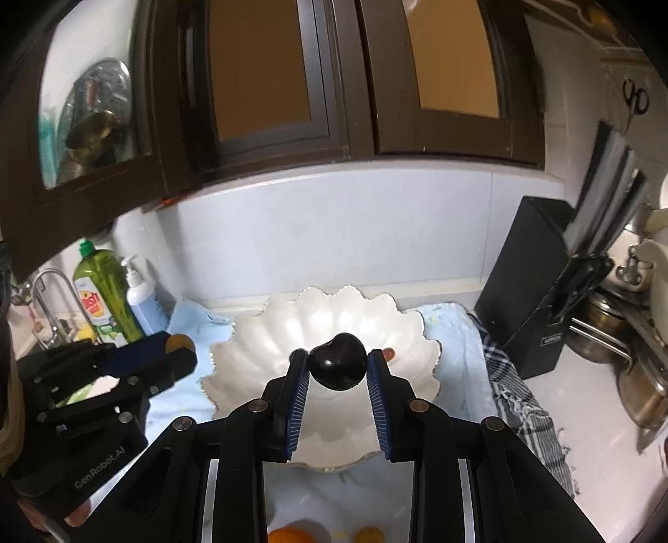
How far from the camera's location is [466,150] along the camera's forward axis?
353mm

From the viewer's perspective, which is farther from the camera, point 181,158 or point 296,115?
point 296,115

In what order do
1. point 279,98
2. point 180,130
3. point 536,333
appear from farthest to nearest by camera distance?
point 279,98
point 180,130
point 536,333

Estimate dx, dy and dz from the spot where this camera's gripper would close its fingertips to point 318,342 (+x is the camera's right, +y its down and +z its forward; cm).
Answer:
(-3.1, 4.7, 25.5)

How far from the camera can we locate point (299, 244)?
38.1 centimetres

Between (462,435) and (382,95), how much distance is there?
1.399 ft

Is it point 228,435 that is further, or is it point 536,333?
point 536,333

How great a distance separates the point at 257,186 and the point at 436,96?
327 mm

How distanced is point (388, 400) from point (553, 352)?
1.084 feet

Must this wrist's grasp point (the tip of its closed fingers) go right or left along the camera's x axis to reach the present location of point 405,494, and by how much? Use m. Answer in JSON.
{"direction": "right", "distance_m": 0.064}

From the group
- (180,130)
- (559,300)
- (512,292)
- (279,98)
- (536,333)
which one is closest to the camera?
(559,300)

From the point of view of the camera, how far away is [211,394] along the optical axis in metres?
0.245

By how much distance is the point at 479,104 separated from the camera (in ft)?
1.049

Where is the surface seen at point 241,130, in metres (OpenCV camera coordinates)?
(-0.191, -0.311, 0.416)

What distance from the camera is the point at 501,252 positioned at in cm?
30.0

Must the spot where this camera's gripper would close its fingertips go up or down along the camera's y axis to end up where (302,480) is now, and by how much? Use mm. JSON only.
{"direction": "down", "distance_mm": 161}

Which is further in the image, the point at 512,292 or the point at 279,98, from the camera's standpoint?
the point at 279,98

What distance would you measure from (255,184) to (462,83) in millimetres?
396

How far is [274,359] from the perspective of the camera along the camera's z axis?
358 mm

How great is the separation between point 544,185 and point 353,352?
45.1 centimetres

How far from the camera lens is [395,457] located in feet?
0.212

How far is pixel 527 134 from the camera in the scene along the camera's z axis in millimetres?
320

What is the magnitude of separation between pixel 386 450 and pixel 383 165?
36.1cm

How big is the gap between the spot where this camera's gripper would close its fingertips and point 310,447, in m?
0.164

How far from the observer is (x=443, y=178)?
0.324 meters

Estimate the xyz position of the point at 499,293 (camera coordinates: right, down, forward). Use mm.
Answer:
(232, 9, 317)

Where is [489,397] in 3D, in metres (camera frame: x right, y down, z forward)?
(0.192, 0.139, 0.264)
